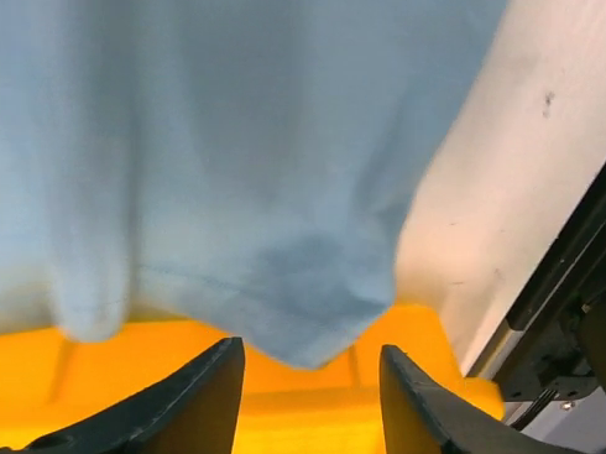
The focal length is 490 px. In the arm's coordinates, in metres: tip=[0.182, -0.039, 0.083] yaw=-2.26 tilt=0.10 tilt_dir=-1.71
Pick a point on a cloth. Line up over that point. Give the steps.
Cloth: at (210, 160)
Going straight down, the gripper lands at: (300, 216)
Gap right in the image ~ -0.031 m
Gap up in the image ~ 0.029 m
Image right, in the arm's axes = (cos(yaw), sin(yaw)) = (cos(-2.26), sin(-2.26)) = (-0.636, -0.772)
Image up, in the arm's axes = (-sin(yaw), cos(yaw)) = (0.772, -0.636)
Move = gap right * image right + gap up * image up = -0.031 * (-0.636, -0.772) + 0.029 * (0.772, -0.636) = (0.042, 0.005) m
Goal = tip + move = (0.182, -0.039) + (0.042, 0.005) = (0.224, -0.034) m
Length of the move = sqrt(0.042**2 + 0.005**2) = 0.042 m
Lined up already (within 0.02 m)? 0.042 >= 0.02, so no
